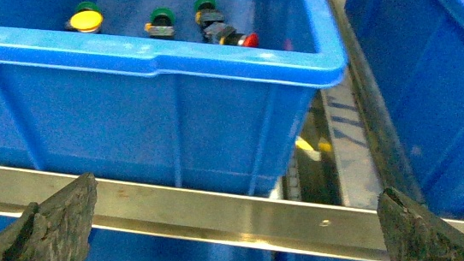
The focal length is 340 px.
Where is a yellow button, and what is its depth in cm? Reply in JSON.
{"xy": [86, 21], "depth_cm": 50.3}
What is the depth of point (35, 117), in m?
0.276
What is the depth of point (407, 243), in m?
0.090
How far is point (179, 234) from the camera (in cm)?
32.1
